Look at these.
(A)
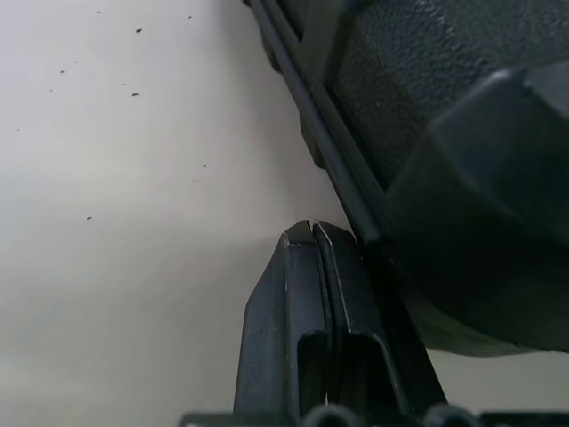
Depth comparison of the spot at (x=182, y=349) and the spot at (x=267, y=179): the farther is the spot at (x=267, y=179).
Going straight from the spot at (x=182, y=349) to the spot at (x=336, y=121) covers 63mm.
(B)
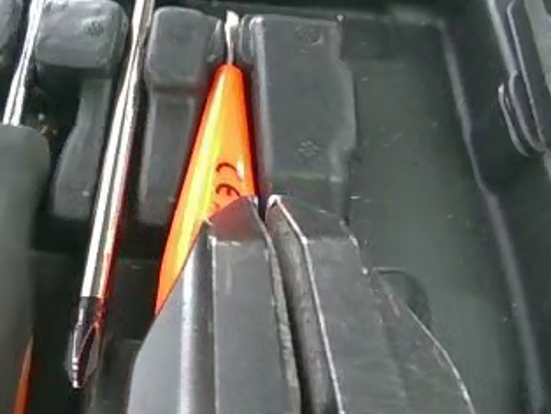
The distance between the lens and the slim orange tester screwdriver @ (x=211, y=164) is 127mm.
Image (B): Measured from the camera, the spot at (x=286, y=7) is 169mm away.
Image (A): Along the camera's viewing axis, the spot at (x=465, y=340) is 75mm out.
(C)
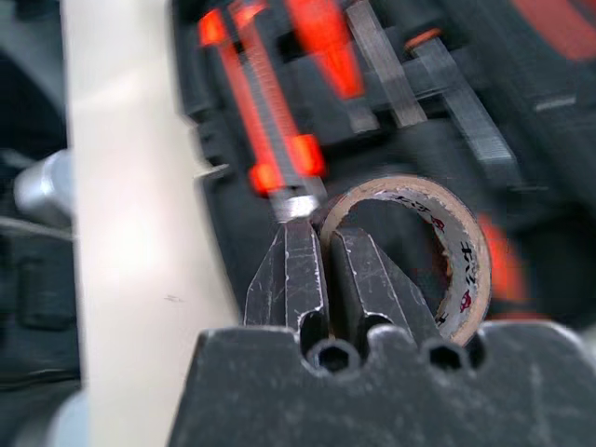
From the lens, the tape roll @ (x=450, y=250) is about 111mm away.
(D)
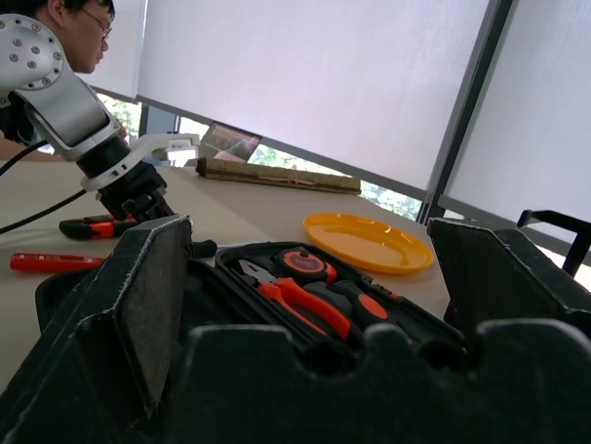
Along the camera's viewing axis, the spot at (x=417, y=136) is 1004mm out.
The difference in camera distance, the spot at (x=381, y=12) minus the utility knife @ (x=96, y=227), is 607mm.
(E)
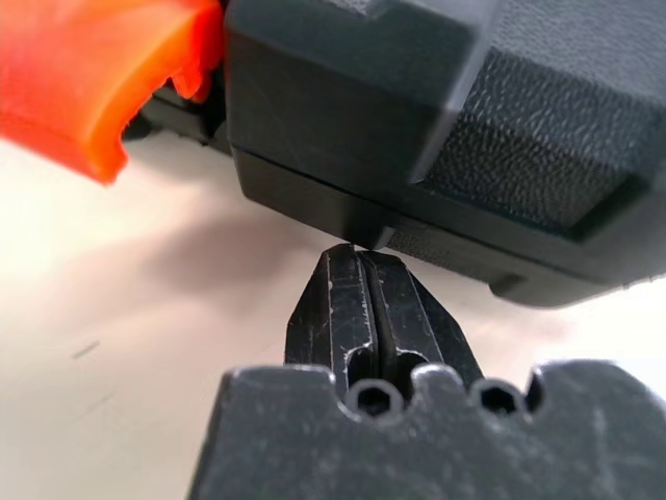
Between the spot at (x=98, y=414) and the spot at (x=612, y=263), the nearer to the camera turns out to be the spot at (x=612, y=263).
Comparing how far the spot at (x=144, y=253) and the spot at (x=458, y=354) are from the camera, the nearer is the spot at (x=458, y=354).
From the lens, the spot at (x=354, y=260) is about 76mm away.
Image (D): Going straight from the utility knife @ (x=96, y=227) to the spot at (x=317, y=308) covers 260mm.
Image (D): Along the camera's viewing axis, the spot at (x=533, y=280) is 67mm out.
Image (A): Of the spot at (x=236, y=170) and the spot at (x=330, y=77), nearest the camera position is the spot at (x=330, y=77).
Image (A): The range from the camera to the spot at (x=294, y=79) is 94mm.
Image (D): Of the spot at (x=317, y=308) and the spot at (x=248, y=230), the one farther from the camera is the spot at (x=248, y=230).
